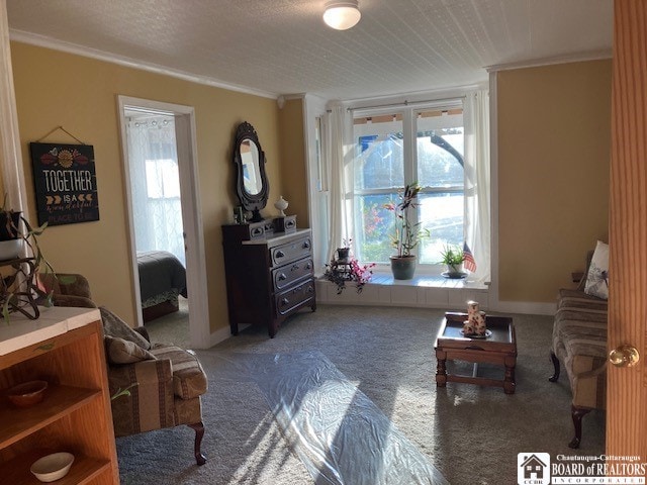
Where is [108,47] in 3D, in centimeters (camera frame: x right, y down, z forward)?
(-138, -125, 327)

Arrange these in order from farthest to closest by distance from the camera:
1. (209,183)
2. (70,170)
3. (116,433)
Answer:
(209,183), (70,170), (116,433)

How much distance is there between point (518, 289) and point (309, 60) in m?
2.90

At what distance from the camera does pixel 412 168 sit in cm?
588

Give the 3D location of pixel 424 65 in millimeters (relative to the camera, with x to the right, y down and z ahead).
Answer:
(847, -1493, 4270)

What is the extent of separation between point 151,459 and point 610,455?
2.24 meters

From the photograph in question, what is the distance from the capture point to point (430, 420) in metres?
2.89

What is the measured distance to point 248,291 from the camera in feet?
15.1

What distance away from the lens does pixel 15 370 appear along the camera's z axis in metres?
1.90

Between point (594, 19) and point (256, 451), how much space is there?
3339 mm

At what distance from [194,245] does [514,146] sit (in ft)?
10.0

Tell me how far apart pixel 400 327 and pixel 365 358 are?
0.85 meters

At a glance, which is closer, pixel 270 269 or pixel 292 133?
pixel 270 269

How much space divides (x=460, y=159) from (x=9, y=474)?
4.99 m

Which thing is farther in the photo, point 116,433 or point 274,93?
point 274,93

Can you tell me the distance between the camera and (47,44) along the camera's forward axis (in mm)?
2988

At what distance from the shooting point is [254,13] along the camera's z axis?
2.75m

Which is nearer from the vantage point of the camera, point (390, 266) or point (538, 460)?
point (538, 460)

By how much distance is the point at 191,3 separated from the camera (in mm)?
2551

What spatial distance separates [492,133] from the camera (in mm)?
4797

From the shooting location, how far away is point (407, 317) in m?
4.99

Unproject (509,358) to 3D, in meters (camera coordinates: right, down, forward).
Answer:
(1.13, 0.71, 3.10)

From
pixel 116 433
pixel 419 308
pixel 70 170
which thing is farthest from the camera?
pixel 419 308
